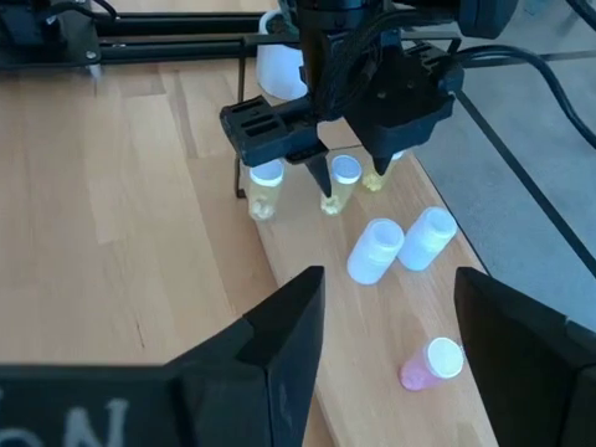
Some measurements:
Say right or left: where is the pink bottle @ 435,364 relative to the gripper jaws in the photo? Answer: right
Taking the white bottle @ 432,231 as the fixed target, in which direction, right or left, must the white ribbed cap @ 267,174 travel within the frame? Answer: right
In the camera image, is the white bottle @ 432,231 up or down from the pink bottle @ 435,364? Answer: up
